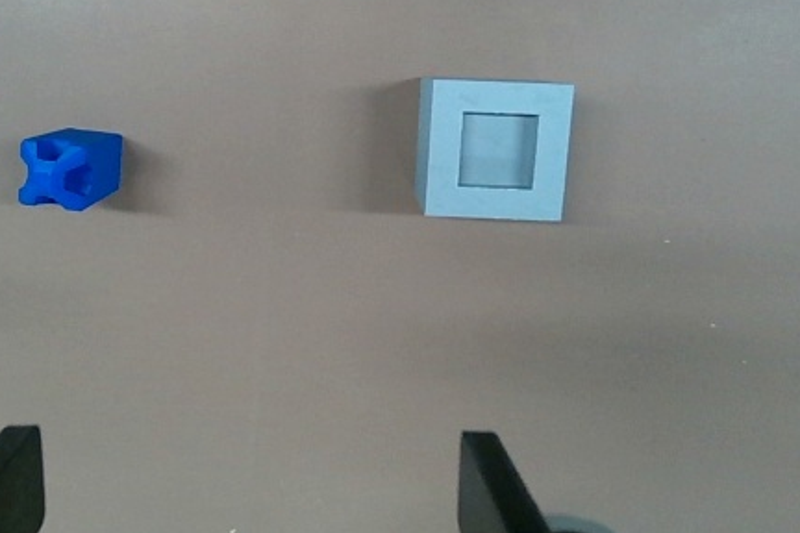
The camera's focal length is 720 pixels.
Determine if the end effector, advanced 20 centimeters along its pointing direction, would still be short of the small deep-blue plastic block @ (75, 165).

yes

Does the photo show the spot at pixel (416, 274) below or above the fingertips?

above

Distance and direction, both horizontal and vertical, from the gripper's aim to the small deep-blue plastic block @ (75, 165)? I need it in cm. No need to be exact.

left 15 centimeters, then up 2 centimeters

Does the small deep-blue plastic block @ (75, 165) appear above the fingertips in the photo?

yes

